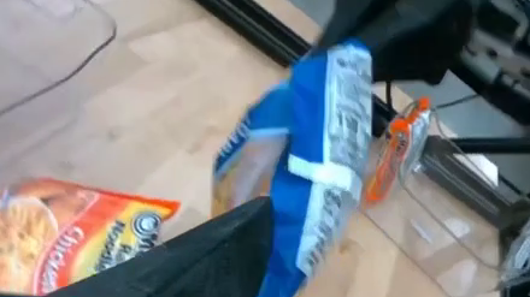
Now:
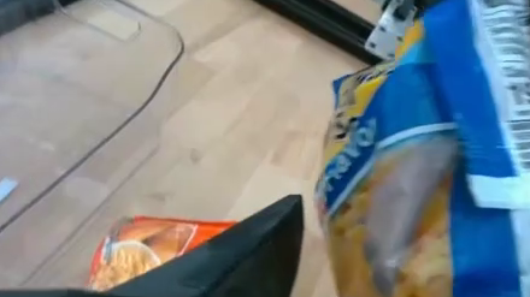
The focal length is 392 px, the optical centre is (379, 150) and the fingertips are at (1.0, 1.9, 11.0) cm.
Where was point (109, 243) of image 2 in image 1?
[6, 197]
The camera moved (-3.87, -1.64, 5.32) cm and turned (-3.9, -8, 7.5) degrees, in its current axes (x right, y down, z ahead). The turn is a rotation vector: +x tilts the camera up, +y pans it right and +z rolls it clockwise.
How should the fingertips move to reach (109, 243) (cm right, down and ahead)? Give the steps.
In image 1: (6, 197)
Lens distortion: small
Corrected for the turn = (6, 197) rotated by (3.9, 8, -7.5) degrees = (107, 206)
Shift in y = 206 - 243 = -37 px
Pixels from centre = 206 - 150 = 56 px
Depth = (focal length * move down - pixels from centre * move ahead) / shift = (392 * (-1.64) - 56 * 5.32) / (-37) = (-642.88 - 297.92) / (-37) = -940.8 / (-37) = 25.4 cm
Right of the camera: about -17.8 cm
Down from the camera: about 6.1 cm
From the fingertips = (right, down, depth) - fingertips = (-17.8, 6.1, 25.4) - (1.0, 1.9, 11.0) = (-18.8, 4.2, 14.4) cm
Between the fingers? no
